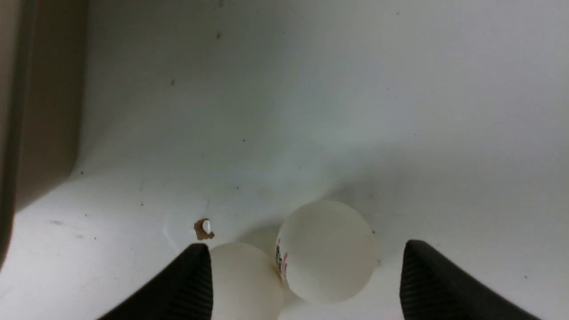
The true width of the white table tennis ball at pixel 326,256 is 39 millimetres.
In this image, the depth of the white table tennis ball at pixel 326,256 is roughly 151 millimetres.
